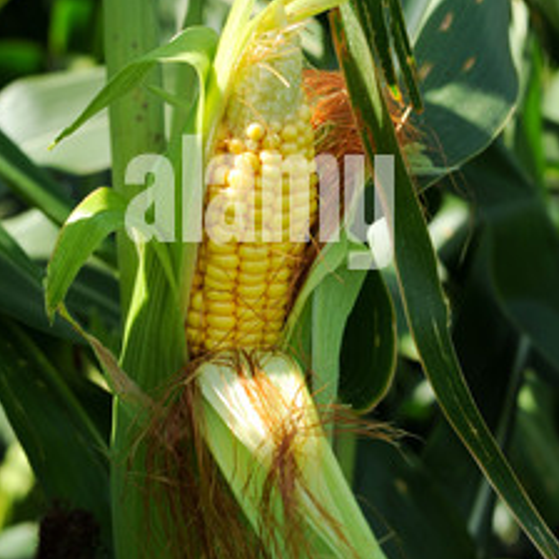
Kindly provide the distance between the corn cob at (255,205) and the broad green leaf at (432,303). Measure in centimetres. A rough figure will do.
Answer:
9
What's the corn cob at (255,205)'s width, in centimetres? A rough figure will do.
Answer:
5
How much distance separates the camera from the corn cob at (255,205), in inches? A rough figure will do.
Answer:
33
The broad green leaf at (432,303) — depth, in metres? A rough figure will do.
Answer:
0.87
